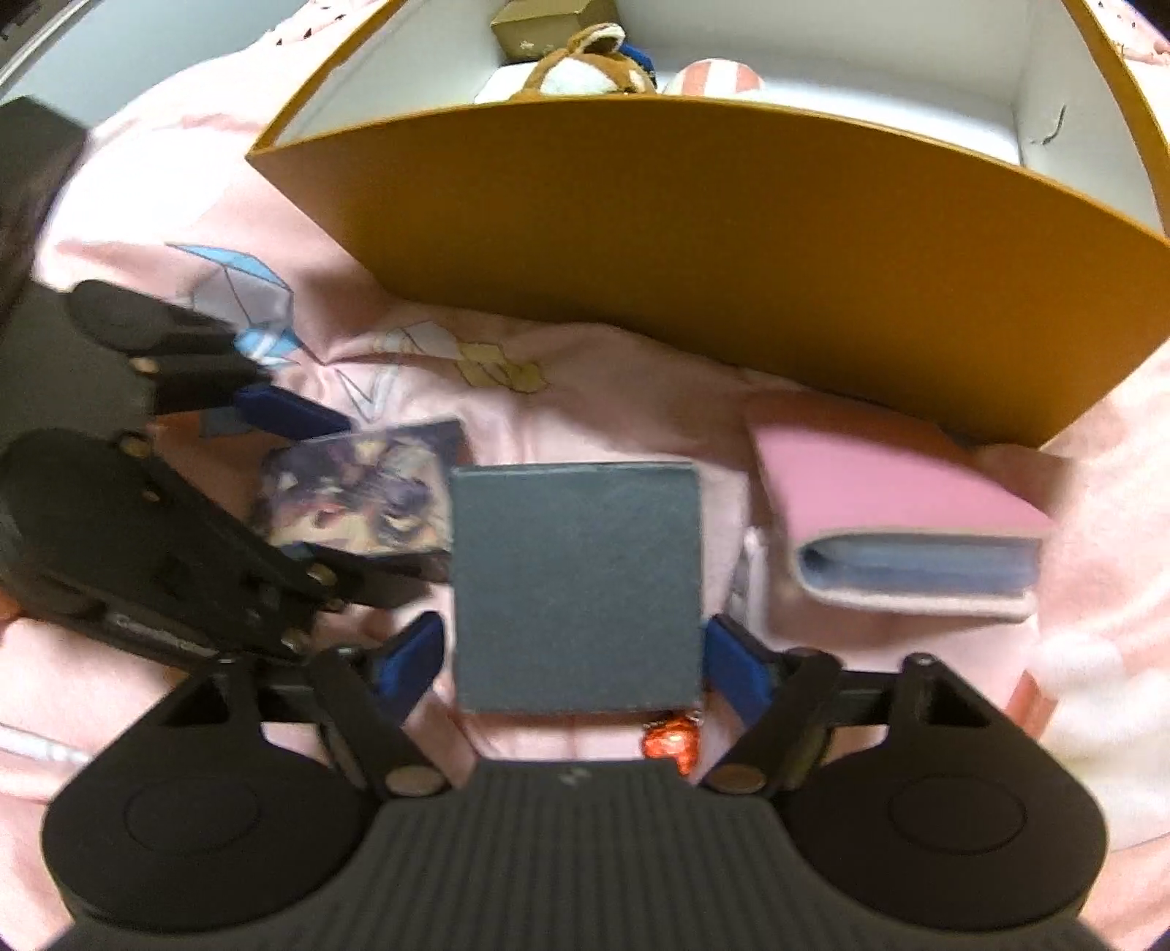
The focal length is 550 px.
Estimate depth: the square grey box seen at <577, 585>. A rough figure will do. 129mm
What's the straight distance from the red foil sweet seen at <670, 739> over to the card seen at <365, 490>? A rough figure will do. 130mm
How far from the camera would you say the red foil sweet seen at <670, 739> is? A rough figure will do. 161mm
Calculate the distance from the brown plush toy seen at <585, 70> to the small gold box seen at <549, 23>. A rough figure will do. 101mm
